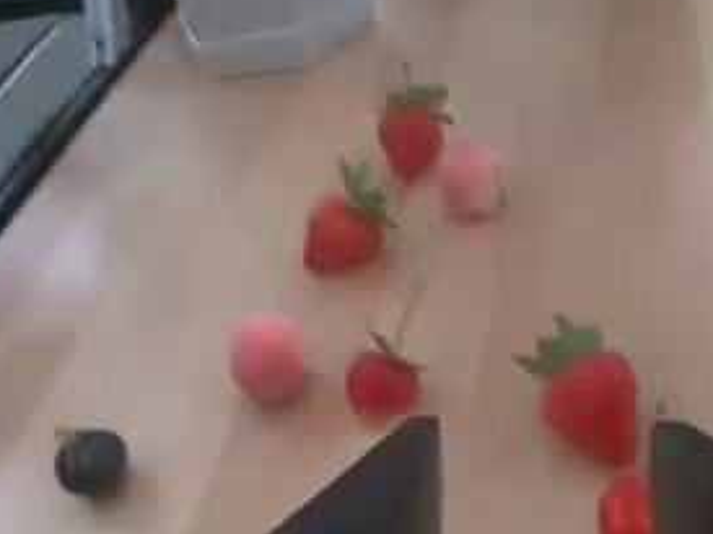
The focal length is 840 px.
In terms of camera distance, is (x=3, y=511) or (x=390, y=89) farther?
(x=390, y=89)

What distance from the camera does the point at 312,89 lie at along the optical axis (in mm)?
522

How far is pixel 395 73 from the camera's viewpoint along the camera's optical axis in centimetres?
50.8

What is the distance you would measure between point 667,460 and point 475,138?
13.81 inches

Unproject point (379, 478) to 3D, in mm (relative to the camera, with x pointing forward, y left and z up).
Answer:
(87, -3, -22)

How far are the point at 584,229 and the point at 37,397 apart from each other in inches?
9.63

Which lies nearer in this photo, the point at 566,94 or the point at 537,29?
the point at 566,94

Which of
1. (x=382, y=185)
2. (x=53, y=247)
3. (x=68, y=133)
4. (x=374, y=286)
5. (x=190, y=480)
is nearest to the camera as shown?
(x=190, y=480)

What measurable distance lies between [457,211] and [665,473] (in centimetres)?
29.2

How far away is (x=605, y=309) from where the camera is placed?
12.45 inches

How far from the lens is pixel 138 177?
49.8cm

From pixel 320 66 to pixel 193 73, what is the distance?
0.095m

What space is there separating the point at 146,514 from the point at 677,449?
0.251m

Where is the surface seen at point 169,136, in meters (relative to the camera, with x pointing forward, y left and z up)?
(0.526, 0.108, 0.076)

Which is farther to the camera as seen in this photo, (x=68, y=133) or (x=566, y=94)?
(x=68, y=133)

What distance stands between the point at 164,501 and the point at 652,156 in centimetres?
25.6

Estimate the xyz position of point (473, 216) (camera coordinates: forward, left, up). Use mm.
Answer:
(380, -54, 22)

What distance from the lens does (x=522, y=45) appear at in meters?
0.490

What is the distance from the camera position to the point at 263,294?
38.4 cm

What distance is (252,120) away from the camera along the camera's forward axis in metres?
0.512

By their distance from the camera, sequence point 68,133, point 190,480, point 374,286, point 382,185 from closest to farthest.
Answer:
point 190,480
point 374,286
point 382,185
point 68,133

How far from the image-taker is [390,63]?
51.8 centimetres

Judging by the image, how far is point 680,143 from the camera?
14.93 inches
